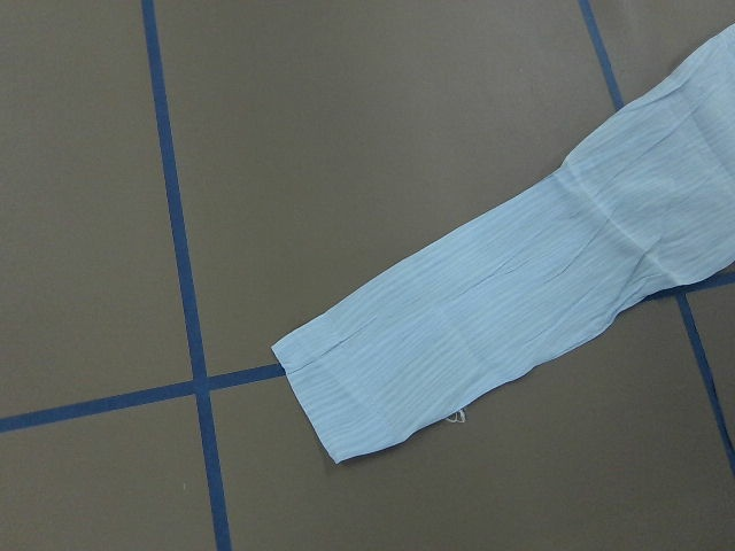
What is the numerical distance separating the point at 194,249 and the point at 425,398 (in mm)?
212

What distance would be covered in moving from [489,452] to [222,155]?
0.315 m

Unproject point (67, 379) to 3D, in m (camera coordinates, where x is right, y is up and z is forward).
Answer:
(-0.216, -0.072, 0.383)

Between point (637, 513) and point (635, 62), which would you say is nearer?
point (637, 513)

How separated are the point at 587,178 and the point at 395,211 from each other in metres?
0.174

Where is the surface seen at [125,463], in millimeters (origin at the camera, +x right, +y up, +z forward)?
(-170, -130, 375)

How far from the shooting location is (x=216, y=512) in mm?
375

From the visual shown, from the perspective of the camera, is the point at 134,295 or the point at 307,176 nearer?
the point at 134,295

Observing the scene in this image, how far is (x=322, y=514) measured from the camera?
383 mm

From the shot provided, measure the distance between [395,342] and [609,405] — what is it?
0.587ft

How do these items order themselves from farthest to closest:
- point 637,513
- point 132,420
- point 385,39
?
1. point 385,39
2. point 637,513
3. point 132,420

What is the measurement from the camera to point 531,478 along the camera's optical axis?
0.406 m

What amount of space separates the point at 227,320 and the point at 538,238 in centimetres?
26.2

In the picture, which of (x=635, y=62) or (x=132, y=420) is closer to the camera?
(x=132, y=420)

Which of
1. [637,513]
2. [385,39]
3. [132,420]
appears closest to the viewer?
[132,420]

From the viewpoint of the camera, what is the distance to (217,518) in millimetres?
374

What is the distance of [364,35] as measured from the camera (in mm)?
476

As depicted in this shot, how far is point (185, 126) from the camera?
43.6 cm

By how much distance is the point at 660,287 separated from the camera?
449 mm

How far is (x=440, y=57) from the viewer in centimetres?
48.0

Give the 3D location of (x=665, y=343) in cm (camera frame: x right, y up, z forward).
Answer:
(24.7, -5.4, 44.4)

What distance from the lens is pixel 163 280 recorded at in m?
0.406

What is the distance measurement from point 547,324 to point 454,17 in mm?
291
